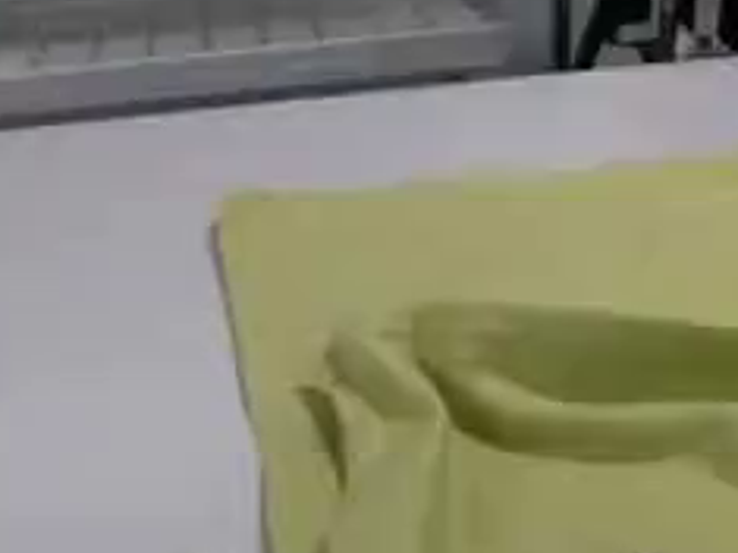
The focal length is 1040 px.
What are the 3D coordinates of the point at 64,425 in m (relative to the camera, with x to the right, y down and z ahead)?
(-0.089, 0.044, 0.301)

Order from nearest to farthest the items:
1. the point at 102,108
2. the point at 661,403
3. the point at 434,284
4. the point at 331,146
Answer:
1. the point at 661,403
2. the point at 434,284
3. the point at 331,146
4. the point at 102,108

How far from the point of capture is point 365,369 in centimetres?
30.9

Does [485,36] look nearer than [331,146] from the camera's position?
No

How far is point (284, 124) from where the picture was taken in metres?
0.575

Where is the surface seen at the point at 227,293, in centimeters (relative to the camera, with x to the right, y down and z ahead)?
(-5.1, 0.7, 37.6)

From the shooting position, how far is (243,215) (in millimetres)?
437

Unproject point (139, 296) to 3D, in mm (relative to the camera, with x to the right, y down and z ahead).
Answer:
(-85, 8, 383)

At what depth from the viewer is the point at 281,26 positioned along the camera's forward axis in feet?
3.698

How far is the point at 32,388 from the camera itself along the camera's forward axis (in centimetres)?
32.2

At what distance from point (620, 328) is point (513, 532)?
8.5 centimetres

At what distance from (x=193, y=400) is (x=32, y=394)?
5.3 cm

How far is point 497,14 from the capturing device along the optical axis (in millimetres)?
1088

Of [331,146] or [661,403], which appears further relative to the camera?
[331,146]

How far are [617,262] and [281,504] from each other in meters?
0.175

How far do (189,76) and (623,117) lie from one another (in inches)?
22.40

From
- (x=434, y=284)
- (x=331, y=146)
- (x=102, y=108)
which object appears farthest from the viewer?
(x=102, y=108)

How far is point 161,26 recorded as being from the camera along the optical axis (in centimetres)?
115.1

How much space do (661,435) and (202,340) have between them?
0.500ft

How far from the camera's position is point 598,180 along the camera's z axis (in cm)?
46.1

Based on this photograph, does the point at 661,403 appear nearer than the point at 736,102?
Yes

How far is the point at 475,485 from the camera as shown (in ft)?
0.876

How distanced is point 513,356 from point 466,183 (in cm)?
17.0
